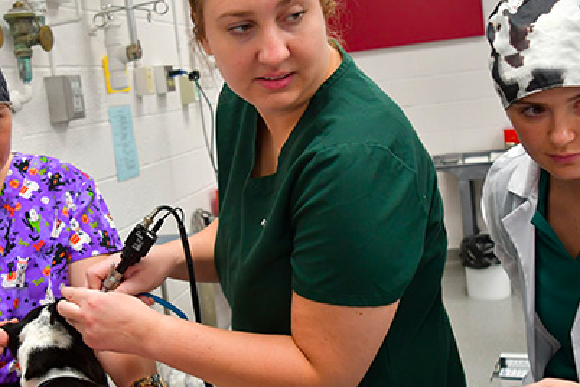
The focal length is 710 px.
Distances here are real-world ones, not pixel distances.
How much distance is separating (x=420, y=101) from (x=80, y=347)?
4.46m

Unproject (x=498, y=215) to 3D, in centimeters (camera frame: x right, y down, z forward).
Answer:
(44, 5, 156)

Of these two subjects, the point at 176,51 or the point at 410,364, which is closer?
the point at 410,364

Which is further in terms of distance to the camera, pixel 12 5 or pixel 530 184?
pixel 12 5

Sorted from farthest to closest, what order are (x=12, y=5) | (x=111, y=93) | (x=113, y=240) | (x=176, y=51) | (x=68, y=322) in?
(x=176, y=51) > (x=111, y=93) > (x=12, y=5) > (x=113, y=240) > (x=68, y=322)

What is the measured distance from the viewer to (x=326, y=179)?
3.47 feet

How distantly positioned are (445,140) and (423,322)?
4410 millimetres

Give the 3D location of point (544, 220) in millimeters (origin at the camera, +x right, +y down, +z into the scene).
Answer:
(487, 52, 1431)

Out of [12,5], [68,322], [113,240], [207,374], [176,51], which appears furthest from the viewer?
[176,51]

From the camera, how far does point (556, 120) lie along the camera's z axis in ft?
4.17

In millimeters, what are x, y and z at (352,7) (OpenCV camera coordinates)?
(461, -1386, 5451)

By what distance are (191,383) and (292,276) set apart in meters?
1.84

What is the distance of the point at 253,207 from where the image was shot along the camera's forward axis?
4.29 ft

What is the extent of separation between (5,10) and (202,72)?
189cm

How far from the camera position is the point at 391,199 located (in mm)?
1054

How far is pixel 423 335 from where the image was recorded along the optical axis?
1.26 metres

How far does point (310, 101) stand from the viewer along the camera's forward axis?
1.21 meters

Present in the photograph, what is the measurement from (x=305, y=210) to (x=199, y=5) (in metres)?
0.44

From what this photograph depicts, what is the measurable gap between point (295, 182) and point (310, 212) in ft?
0.28

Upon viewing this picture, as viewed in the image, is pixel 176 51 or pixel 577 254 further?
pixel 176 51

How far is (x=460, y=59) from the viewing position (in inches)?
213

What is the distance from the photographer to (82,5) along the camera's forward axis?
279 centimetres

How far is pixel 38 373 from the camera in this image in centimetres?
133
